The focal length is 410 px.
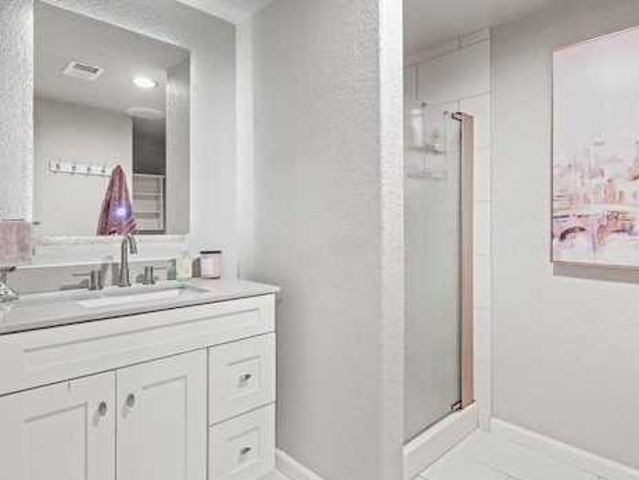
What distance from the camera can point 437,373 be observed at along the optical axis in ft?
6.95

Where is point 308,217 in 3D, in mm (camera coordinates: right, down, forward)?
(-43, -104, 1845)

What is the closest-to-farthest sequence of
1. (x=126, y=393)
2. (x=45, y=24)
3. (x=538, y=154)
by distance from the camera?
(x=126, y=393), (x=45, y=24), (x=538, y=154)

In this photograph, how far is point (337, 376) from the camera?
1725 millimetres

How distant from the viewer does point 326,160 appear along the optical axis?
1.74 m

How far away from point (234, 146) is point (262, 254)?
2.00 ft

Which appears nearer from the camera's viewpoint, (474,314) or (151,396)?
(151,396)

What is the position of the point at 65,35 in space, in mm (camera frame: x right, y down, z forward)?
(-1034, -843, 1755)

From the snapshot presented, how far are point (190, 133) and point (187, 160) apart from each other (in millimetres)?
133

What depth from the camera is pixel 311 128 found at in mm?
1814

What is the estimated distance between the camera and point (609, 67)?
1726mm

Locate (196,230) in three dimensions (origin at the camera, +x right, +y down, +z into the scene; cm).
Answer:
(-61, -5, 212)

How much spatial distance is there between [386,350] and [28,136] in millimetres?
1615

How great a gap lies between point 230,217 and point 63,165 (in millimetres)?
762

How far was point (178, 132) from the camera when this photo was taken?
2062 millimetres

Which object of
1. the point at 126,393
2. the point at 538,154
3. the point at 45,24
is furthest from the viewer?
the point at 538,154

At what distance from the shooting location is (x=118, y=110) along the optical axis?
1.93m

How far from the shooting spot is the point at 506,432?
2.19 m

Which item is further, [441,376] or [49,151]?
[441,376]

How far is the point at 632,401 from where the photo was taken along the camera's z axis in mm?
1738

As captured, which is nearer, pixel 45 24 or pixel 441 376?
pixel 45 24

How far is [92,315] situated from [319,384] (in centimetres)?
94

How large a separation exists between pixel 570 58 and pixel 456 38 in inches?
28.1
